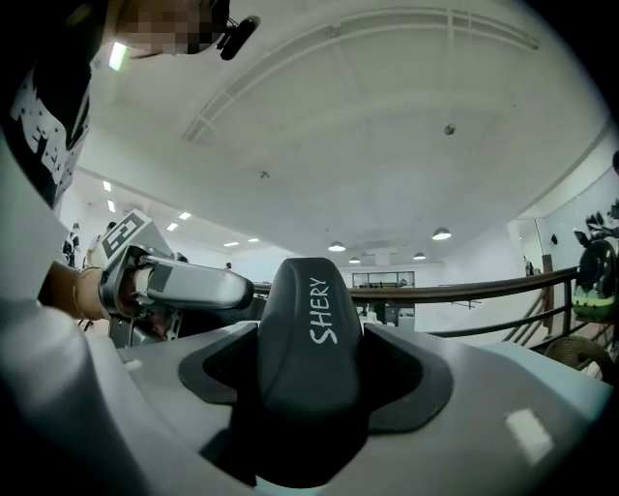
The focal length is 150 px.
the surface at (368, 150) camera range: 251.9 cm
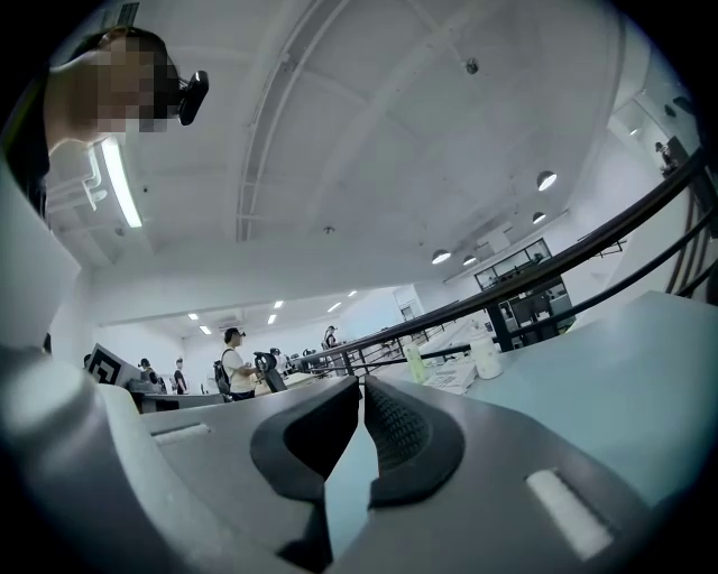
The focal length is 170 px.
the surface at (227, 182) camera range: 180.6 cm
